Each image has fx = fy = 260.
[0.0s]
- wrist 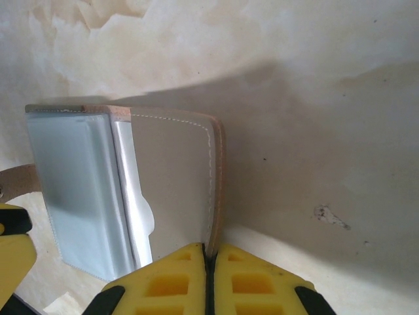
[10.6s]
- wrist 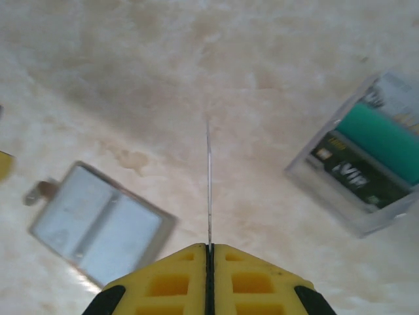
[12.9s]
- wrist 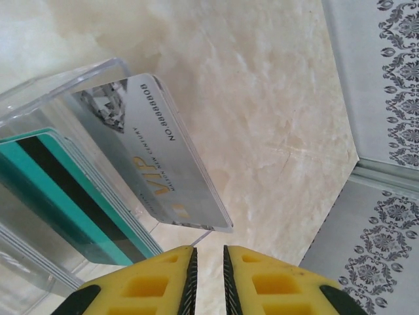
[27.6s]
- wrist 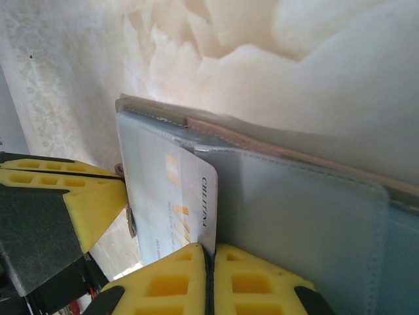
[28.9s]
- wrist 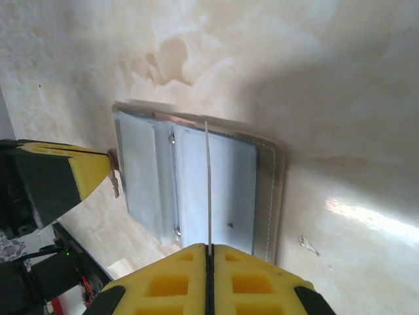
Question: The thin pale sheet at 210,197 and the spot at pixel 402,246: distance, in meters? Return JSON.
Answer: {"result_m": 0.089}

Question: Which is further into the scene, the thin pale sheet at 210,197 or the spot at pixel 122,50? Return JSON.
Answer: {"result": "spot at pixel 122,50"}

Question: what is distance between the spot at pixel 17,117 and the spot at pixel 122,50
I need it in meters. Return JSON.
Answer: {"result_m": 0.405}

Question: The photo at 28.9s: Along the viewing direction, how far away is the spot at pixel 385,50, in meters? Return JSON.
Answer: {"result_m": 0.084}

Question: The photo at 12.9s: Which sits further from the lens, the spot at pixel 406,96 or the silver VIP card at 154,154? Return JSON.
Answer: {"result": "spot at pixel 406,96"}

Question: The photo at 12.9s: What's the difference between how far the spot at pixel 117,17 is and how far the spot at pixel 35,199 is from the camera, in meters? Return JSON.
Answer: {"result_m": 0.035}

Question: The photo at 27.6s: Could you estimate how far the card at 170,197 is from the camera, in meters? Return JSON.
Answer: {"result_m": 0.105}

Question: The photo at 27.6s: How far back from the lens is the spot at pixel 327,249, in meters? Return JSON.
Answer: {"result_m": 0.063}

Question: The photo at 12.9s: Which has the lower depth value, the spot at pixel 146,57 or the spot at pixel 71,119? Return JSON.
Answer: {"result": "spot at pixel 71,119"}

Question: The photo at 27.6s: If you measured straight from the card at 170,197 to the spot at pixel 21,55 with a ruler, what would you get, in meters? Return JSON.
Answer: {"result_m": 0.297}

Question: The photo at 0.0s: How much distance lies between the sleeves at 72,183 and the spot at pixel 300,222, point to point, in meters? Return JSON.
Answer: {"result_m": 0.114}

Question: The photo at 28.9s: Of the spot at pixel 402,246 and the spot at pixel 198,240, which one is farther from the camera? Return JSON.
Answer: {"result": "spot at pixel 198,240"}

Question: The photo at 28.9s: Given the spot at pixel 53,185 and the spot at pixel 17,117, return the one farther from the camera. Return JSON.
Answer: {"result": "spot at pixel 17,117"}

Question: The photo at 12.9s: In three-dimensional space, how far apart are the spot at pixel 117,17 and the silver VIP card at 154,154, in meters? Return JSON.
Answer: {"result_m": 0.090}

